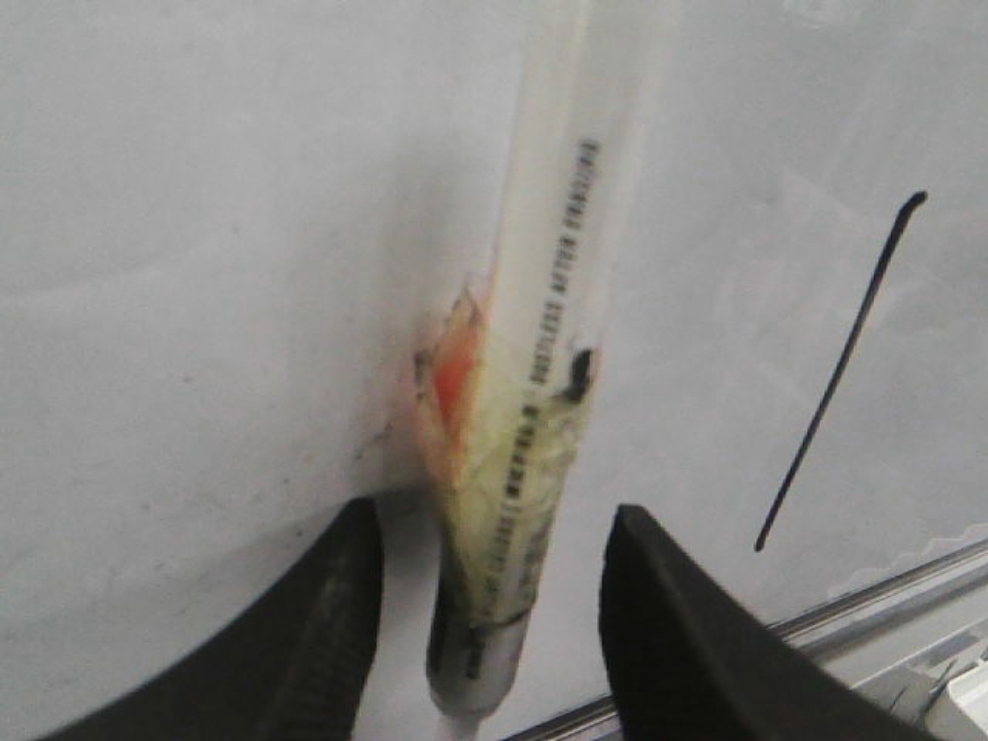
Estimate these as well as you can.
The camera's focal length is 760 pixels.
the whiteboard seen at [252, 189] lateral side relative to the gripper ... left
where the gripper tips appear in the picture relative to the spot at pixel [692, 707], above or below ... above
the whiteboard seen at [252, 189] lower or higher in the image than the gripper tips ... higher
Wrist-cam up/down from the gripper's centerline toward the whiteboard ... up
